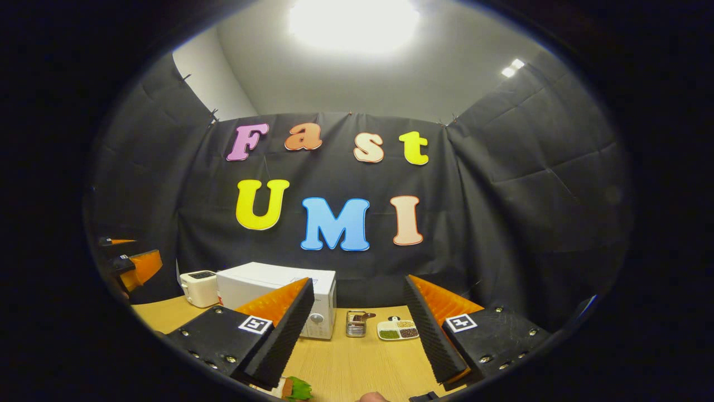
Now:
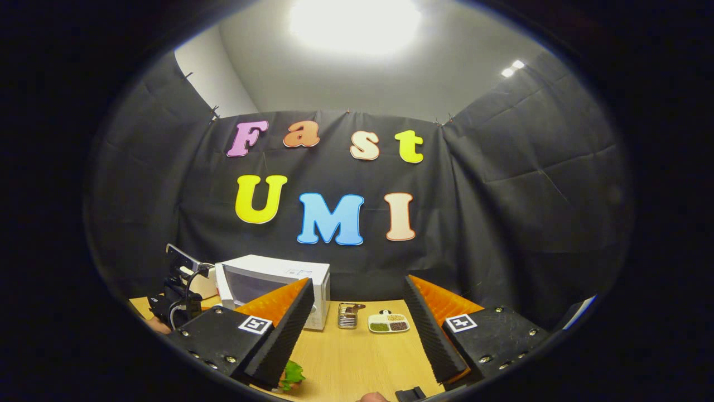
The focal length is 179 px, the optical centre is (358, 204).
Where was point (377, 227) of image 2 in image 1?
[384, 232]
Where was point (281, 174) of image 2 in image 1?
[283, 178]
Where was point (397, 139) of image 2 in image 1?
[401, 141]
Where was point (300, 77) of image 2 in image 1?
[300, 79]
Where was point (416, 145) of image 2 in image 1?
[421, 146]
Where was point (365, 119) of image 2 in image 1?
[367, 120]
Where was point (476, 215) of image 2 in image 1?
[484, 217]
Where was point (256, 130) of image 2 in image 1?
[257, 134]
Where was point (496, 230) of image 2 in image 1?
[505, 231]
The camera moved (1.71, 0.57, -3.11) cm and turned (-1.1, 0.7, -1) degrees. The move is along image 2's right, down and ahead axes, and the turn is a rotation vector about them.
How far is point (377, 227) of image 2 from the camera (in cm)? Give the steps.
In image 1: (384, 232)
Lens distortion: small
Without the rotation = (384, 232) rotated by (1.1, -0.7, 1) degrees = (381, 229)
Parallax in x = 381 - 377 = 4 px, too small to triangulate
Depth by eye ≈ 92.5 cm
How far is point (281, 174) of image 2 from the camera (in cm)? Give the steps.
In image 1: (283, 178)
Lens distortion: small
Without the rotation = (283, 178) rotated by (1.1, -0.7, 1) degrees = (281, 173)
Parallax in y = 173 - 174 = -1 px, too small to triangulate
Depth by eye ≈ 93.2 cm
